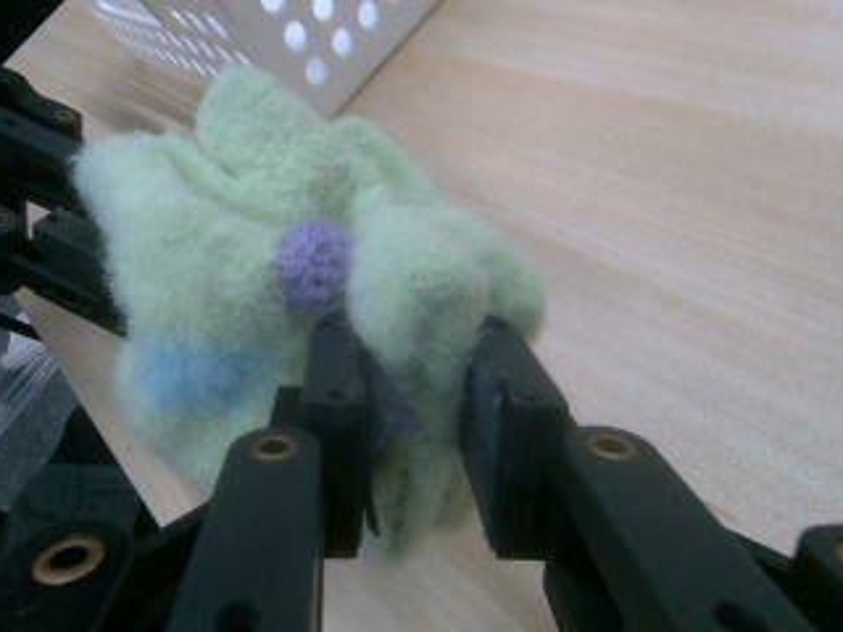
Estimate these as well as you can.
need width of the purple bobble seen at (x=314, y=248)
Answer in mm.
~11 millimeters

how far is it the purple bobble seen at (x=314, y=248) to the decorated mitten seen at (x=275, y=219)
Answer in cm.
~1.0 centimeters

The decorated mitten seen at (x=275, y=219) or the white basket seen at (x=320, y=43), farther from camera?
the white basket

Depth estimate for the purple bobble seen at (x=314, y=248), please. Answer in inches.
~3.5 inches

